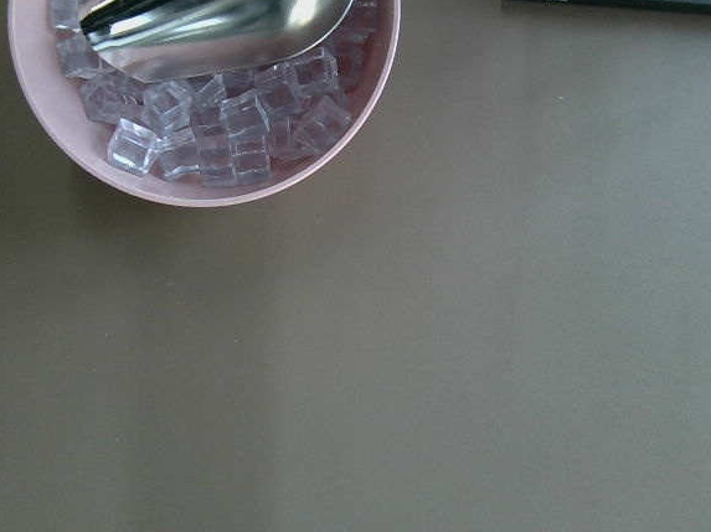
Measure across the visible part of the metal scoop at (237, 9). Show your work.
Actual span ≈ 15.0 cm
Edges: (81, 9), (348, 9)
Span in pixels = 348 − 81 = 267 px
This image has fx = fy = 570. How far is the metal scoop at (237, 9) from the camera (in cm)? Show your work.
Distance from the camera = focal length × actual span / span in pixels = 570 × 15.0 / 267 = 32.0 cm
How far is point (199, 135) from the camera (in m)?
0.343
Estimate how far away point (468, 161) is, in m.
0.392
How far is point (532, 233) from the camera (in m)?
0.390
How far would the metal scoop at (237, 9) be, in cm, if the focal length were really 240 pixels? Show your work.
Distance from the camera = focal length × actual span / span in pixels = 240 × 15.0 / 267 = 13.5 cm
